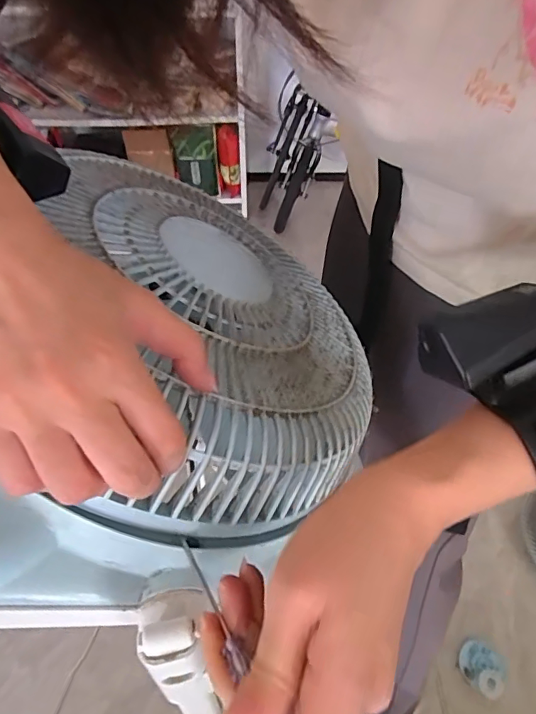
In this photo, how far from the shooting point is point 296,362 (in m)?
0.316

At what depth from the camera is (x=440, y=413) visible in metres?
0.427

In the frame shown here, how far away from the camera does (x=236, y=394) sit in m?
0.267

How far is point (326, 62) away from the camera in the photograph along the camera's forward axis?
5.27 inches

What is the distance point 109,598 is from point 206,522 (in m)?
0.061

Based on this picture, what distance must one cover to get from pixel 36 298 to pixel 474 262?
296mm

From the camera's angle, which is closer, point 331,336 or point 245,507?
point 245,507

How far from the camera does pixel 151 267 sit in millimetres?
298

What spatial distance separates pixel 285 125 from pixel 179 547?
1779 millimetres

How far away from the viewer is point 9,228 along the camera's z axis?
201mm

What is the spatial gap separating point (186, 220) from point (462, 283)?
8.40 inches

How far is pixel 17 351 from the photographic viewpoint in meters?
0.182

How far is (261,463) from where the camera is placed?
258 millimetres

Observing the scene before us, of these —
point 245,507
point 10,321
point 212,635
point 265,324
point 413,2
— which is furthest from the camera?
point 265,324

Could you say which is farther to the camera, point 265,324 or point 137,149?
point 137,149

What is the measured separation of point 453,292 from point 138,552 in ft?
0.952

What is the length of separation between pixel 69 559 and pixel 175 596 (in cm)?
5.7

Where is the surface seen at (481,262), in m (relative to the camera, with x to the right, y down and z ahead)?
(0.156, -0.070, 0.348)

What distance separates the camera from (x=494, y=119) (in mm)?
178

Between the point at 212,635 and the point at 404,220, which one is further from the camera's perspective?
the point at 404,220

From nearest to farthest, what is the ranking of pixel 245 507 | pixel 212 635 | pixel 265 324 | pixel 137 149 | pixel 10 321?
pixel 10 321
pixel 212 635
pixel 245 507
pixel 265 324
pixel 137 149

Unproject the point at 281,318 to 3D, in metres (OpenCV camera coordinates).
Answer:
(0.010, -0.027, 0.342)

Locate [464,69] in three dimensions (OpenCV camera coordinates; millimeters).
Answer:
(73, -107, 175)
